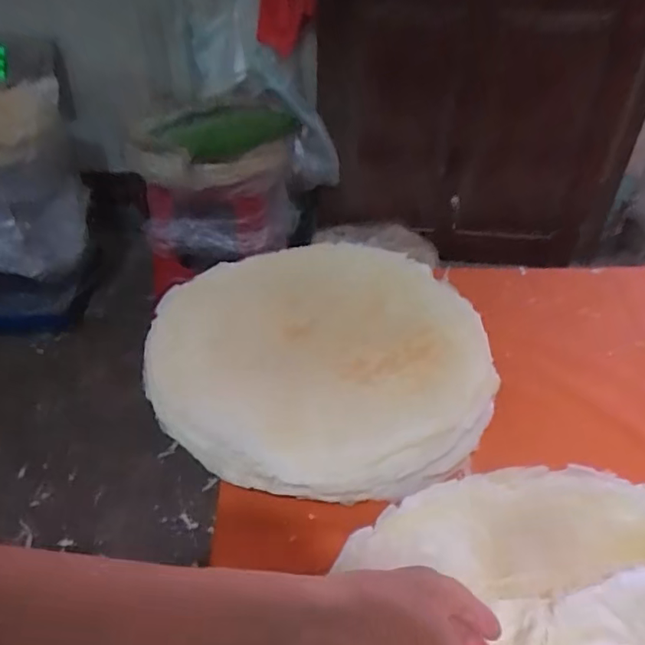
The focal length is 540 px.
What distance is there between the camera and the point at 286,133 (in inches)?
52.10

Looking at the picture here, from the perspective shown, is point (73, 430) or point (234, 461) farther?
point (73, 430)

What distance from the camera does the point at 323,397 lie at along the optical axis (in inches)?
22.17

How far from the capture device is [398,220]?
173.1cm

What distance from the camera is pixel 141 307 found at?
1.578 m

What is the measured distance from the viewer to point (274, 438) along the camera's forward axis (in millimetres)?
519

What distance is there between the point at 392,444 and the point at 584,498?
0.548 feet

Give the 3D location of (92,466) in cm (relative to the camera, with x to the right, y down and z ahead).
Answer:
(-51.6, 32.4, 120.6)

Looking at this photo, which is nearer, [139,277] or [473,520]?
[473,520]

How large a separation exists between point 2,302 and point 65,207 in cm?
36.3

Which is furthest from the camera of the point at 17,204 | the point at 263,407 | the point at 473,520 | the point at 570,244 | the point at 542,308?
the point at 570,244

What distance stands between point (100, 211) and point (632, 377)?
1.284 meters

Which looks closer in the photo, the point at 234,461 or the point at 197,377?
the point at 234,461

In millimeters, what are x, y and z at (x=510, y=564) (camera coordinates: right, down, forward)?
(144, 185, 411)

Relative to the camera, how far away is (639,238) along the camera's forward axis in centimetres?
176.0

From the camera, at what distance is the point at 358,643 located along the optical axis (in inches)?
10.10

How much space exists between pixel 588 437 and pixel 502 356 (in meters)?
0.131

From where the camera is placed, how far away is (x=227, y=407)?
1.792ft

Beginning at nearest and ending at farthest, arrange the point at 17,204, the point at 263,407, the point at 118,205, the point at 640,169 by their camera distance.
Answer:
the point at 263,407 → the point at 17,204 → the point at 118,205 → the point at 640,169

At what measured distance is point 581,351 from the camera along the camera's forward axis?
658 mm

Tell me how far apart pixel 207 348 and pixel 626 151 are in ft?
5.164

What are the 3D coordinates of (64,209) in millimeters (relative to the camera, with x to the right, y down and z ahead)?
(-638, -279, 1329)

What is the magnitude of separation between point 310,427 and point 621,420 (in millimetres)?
346
